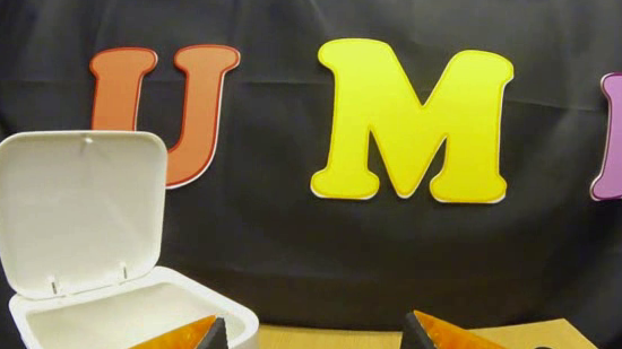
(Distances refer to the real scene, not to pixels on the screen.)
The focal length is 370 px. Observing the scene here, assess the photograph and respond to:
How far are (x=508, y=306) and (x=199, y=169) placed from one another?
67.6cm

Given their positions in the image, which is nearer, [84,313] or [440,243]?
[84,313]

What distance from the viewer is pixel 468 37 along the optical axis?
0.564m

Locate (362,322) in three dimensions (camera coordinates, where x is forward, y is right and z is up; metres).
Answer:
(0.654, 0.099, -0.332)

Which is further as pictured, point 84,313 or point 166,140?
point 166,140

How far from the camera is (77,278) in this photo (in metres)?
0.314

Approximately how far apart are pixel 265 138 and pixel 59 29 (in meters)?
0.570

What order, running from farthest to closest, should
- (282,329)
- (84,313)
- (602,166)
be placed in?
(282,329), (602,166), (84,313)

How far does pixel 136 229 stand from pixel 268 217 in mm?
272

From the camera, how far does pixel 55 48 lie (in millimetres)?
605

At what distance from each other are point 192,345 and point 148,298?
1.036ft

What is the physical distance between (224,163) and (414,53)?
394 millimetres

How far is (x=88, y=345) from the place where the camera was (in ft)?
1.015

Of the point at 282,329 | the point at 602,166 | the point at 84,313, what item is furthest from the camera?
the point at 282,329

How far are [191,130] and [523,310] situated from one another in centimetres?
77.5

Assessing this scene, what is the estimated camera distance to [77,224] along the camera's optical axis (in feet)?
1.002

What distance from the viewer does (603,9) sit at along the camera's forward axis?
0.497 metres

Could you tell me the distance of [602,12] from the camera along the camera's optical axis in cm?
50.0

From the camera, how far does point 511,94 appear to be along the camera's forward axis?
0.557 meters

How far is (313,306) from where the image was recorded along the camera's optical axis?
648 millimetres

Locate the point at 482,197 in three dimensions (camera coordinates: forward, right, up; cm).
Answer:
(58.0, 29.8, -4.5)

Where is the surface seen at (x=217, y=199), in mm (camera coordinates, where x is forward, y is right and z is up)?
(619, -164, -50)

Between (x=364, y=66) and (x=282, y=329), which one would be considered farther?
(x=282, y=329)
